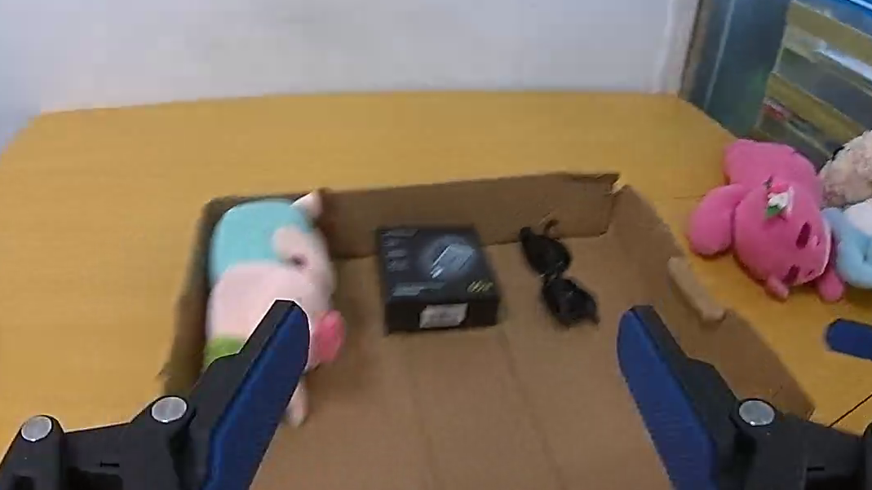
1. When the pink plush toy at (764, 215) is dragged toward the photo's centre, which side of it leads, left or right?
Left
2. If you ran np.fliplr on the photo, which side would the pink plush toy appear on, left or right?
Left
